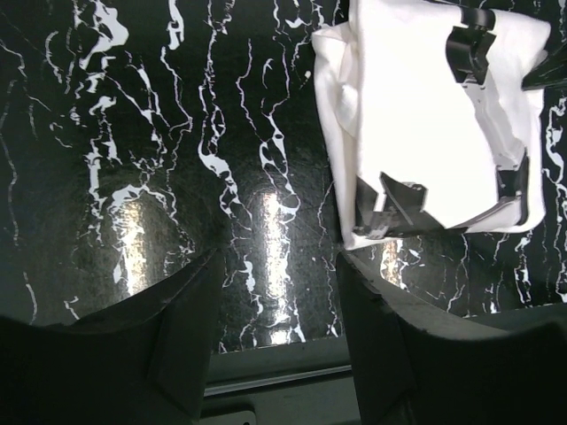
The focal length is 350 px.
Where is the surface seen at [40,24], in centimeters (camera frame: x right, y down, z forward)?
(-19.4, -15.2, 27.2)

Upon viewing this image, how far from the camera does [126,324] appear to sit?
0.229ft

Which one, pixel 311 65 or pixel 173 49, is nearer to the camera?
pixel 173 49

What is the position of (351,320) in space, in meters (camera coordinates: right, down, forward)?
(0.024, 0.037, 0.123)

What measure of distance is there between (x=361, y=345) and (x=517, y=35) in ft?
1.223

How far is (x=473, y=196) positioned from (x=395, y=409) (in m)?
0.303

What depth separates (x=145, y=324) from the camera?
0.070 metres

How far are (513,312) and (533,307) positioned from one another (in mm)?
30

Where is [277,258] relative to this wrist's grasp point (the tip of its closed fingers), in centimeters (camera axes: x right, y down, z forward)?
(-0.5, 2.1, 17.8)

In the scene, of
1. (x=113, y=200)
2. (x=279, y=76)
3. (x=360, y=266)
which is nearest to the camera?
(x=360, y=266)

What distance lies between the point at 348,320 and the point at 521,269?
367mm

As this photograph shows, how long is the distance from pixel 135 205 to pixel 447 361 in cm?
29.0

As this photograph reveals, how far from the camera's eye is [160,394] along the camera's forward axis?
0.251 ft

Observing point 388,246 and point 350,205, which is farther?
point 388,246

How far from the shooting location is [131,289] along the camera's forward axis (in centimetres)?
29.8

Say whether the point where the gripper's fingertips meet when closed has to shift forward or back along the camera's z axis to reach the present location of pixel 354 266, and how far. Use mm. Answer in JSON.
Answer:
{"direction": "back", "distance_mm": 27}

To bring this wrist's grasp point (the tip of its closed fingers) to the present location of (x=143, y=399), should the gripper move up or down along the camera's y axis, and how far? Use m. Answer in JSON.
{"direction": "down", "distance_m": 0.018}

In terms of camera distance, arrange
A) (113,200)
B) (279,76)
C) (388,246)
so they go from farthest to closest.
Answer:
1. (388,246)
2. (279,76)
3. (113,200)

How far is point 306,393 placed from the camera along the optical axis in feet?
1.112

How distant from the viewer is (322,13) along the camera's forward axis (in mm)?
325

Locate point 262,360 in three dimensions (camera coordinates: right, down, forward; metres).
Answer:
(-0.021, 0.139, 0.331)

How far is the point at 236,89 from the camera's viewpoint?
0.310 meters

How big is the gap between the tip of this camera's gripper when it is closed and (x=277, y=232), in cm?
17.7

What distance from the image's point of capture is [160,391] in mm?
76

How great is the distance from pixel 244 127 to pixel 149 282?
16.2cm

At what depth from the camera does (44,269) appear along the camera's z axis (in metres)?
0.282
